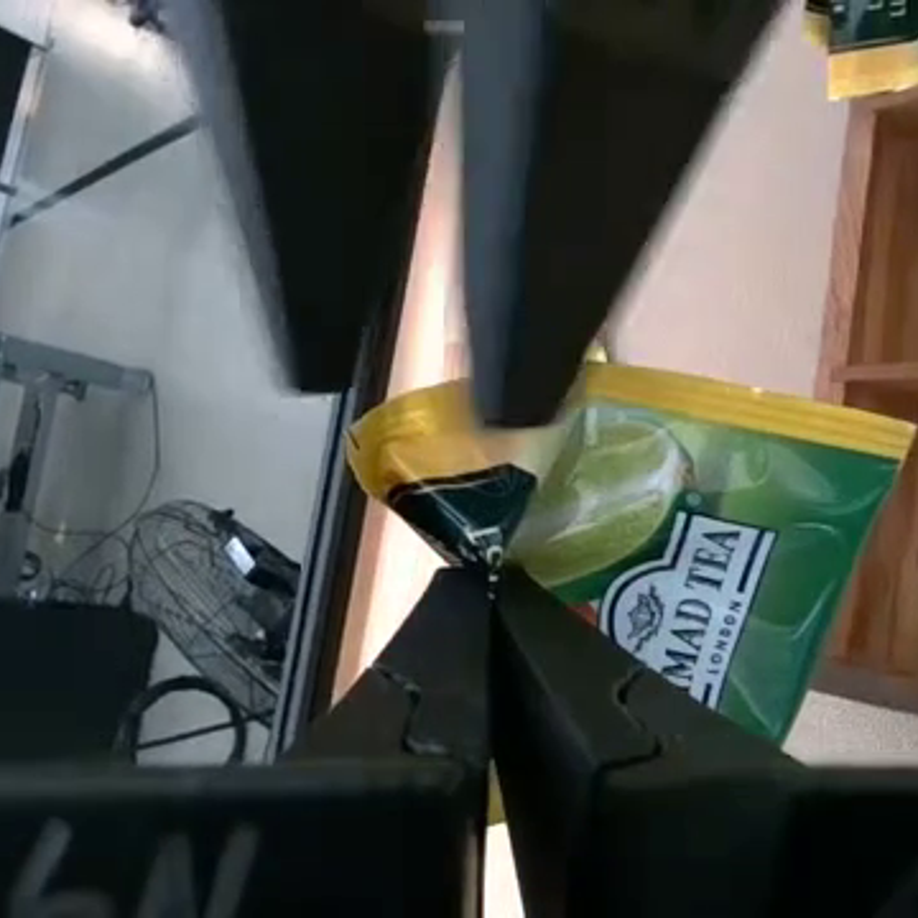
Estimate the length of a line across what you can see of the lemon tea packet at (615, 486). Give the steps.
Physical span: about 6.3 cm
Edges: (401, 396), (845, 584)
Apparent span = sqrt((845 - 401)^2 + (584 - 396)^2) = 482 px
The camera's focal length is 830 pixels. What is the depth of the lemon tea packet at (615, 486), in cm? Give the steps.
Depth = focal length * physical span / apparent span = 830 * 6.3 / 482 = 10.8 cm
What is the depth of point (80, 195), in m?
3.511
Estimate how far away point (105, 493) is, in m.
2.695
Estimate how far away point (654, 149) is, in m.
0.075
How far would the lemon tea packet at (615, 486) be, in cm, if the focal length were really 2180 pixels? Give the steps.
Depth = focal length * physical span / apparent span = 2180 * 6.3 / 482 = 28.5 cm
